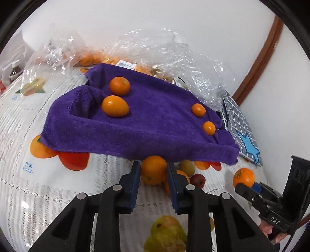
What depth would a depth sensor at the camera report for the yellowish fruit at (186,167)?
A) 27 cm B) 83 cm C) 47 cm D) 15 cm
Answer:
D)
how far the orange at (153,169) from the yellowish fruit at (186,167)
A) 2 cm B) 4 cm C) 6 cm
Answer:
C)
Depth ordering question: pixel (103,177) in front of pixel (165,91) relative to the camera?
A) Yes B) No
Answer:
A)
Need the closer of the orange at (153,169) and pixel (100,216) to the camera.
A) the orange at (153,169) B) pixel (100,216)
Answer:
B)
